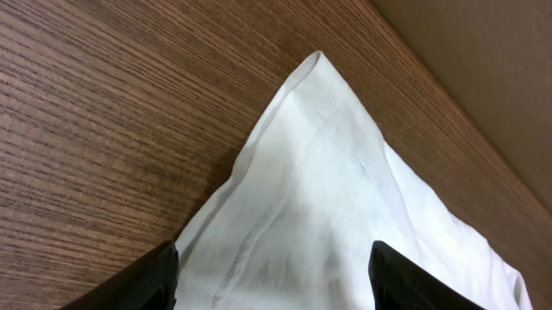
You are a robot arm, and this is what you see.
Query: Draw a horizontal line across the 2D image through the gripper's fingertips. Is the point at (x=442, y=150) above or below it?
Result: In the 2D image, the point at (x=442, y=150) is above the gripper's fingertips.
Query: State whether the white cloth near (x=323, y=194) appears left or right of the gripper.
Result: Right, as far as I can tell.
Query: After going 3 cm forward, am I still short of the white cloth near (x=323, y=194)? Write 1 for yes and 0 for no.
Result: 1
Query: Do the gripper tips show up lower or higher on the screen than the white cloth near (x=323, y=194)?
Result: The gripper tips are lower in the picture.
